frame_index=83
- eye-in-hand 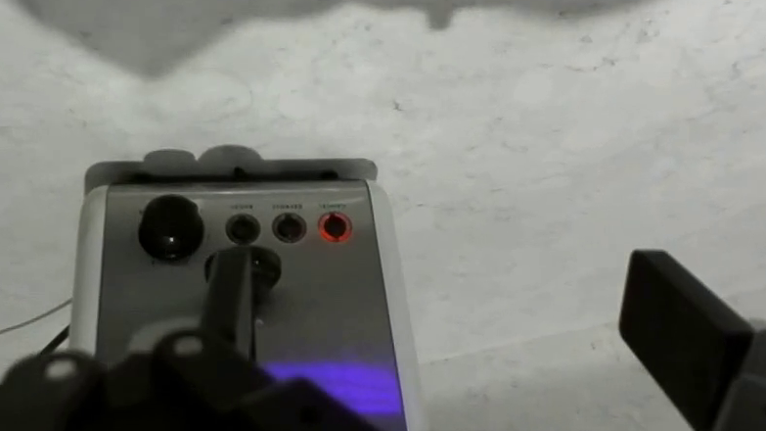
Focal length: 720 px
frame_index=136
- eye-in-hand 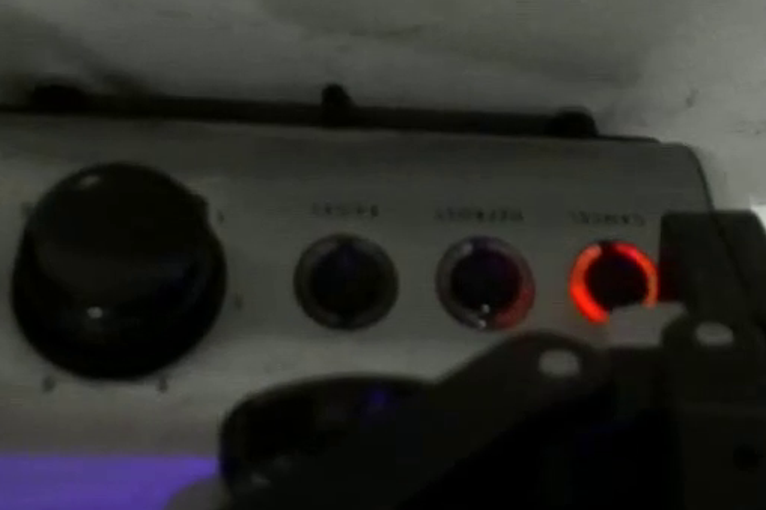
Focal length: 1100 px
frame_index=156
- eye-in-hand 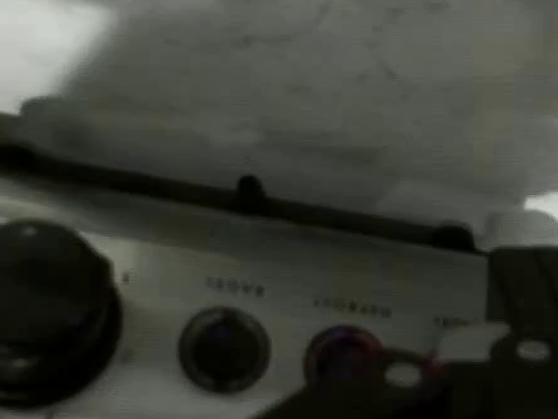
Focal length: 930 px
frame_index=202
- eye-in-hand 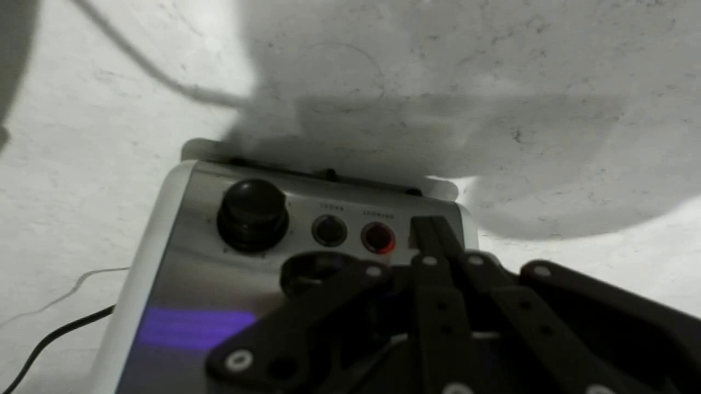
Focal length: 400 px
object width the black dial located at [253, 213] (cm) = 2.9
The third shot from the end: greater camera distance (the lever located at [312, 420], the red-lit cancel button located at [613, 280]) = red-lit cancel button
